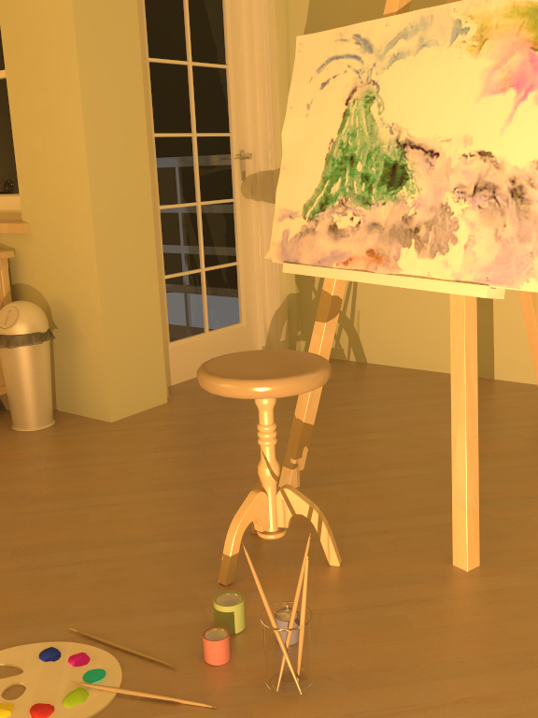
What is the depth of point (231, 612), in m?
1.899
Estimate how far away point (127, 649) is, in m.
1.870
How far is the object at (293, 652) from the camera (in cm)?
170.9
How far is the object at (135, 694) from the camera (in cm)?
170.0
